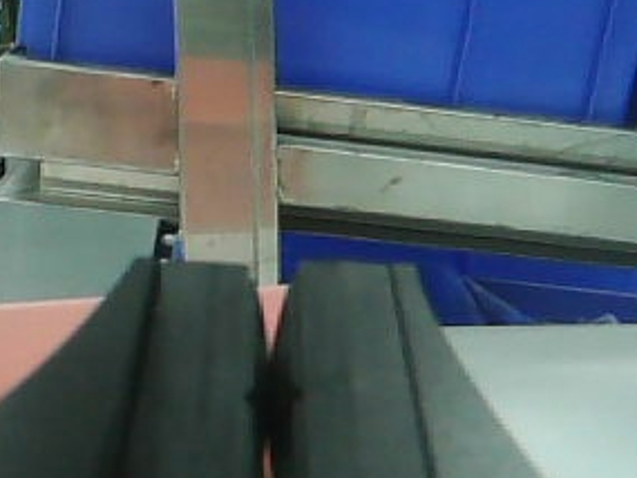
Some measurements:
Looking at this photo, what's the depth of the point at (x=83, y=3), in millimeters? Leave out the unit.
733

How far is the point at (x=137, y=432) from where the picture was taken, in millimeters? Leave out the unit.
85

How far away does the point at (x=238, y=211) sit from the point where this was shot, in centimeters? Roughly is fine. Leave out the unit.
70

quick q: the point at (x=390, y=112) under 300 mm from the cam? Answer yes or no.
No.

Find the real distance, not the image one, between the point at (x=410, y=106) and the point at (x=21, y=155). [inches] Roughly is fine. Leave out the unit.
10

